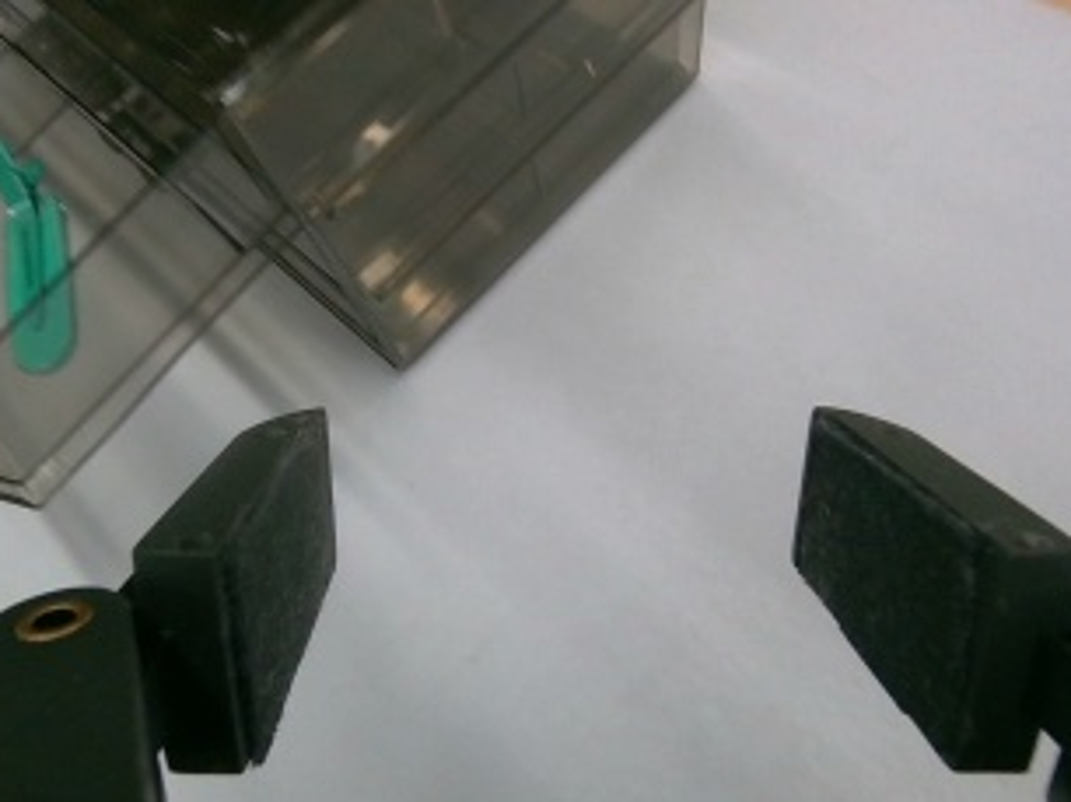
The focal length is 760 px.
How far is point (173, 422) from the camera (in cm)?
22.9
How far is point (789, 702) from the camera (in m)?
0.173
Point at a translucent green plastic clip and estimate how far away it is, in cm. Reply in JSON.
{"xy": [8, 173], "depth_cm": 16.5}
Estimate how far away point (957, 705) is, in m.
0.071
